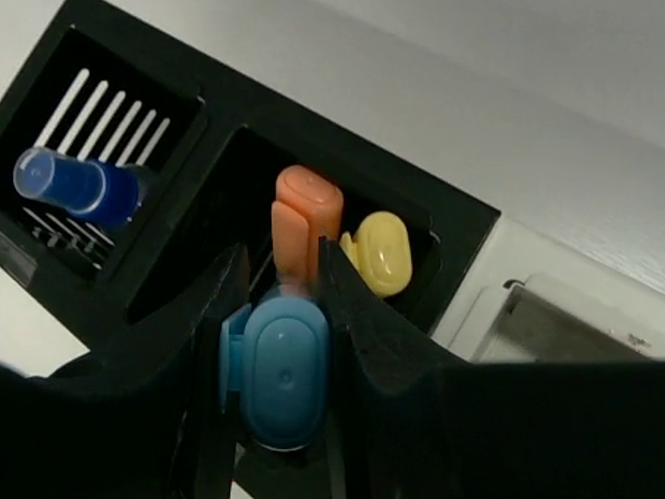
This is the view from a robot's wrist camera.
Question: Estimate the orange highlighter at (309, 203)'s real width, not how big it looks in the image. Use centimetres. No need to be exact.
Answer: 2

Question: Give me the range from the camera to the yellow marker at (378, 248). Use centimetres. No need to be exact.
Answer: 16

